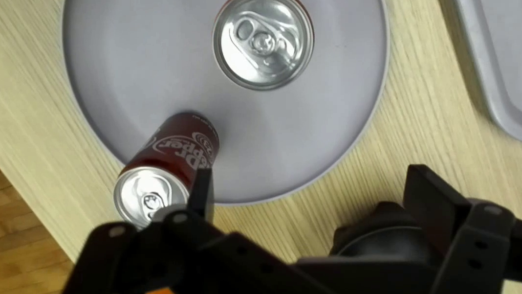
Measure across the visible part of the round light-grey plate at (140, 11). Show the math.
Physical size: about 26.5 cm
Edge pixels: (72, 86), (382, 86)
Apparent size = 382 - 72 = 310 px
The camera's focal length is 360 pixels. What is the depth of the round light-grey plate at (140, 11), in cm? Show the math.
Depth = focal length * physical size / apparent size = 360 * 26.5 / 310 = 30.8 cm
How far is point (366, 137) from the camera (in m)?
0.314
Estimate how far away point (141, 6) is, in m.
0.293
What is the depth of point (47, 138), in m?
0.351
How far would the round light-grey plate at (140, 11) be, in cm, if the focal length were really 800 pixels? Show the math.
Depth = focal length * physical size / apparent size = 800 * 26.5 / 310 = 68.4 cm
